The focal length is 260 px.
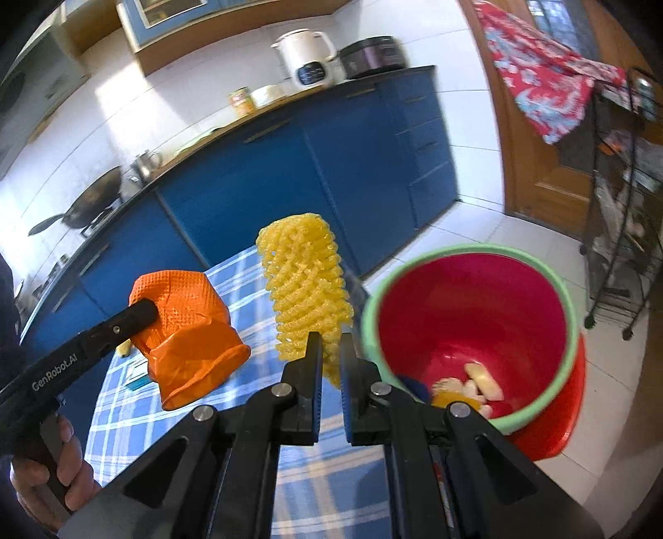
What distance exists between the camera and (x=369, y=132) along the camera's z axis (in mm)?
845

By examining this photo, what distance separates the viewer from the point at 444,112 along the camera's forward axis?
3.255ft

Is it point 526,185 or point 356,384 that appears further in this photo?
point 526,185

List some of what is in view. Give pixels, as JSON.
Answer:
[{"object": "yellow foam net sleeve", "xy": [307, 286]}]

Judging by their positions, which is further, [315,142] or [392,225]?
[392,225]

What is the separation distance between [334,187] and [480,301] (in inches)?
26.12

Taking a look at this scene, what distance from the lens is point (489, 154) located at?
95.6 centimetres

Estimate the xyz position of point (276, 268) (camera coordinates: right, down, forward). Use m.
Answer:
(-0.028, -0.003, 0.130)

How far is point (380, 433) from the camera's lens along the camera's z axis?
0.063 metres

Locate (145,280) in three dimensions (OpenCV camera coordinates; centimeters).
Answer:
(-13.8, 0.4, 15.4)

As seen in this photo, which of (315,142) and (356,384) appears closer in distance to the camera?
(356,384)

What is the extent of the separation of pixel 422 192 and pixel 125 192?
1406 millimetres

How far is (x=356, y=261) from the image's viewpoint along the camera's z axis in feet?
3.448

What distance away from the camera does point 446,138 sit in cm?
107.1

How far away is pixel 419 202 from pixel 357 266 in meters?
0.437

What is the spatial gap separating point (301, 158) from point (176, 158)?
15.47 inches

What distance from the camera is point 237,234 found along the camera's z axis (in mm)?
746

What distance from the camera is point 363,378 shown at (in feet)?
0.272
